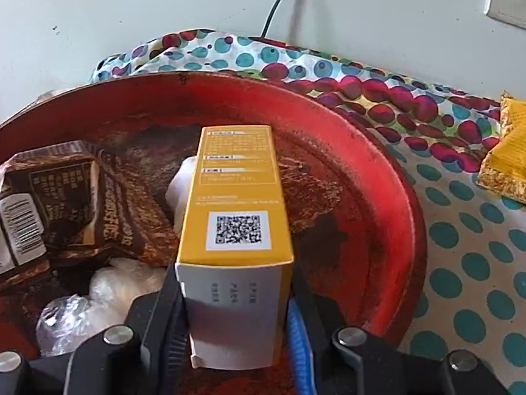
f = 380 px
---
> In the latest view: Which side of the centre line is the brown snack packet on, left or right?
left
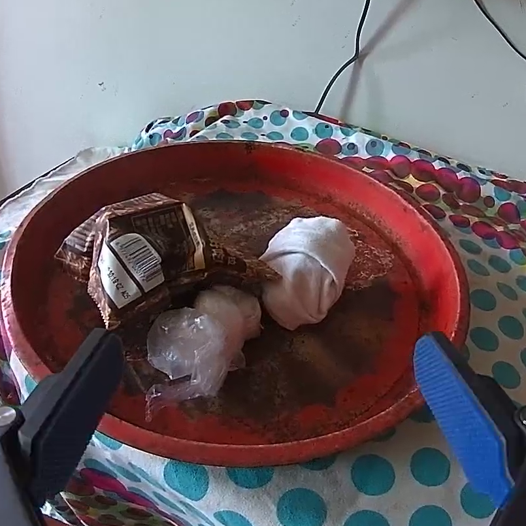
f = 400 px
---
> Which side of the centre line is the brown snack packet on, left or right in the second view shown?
left
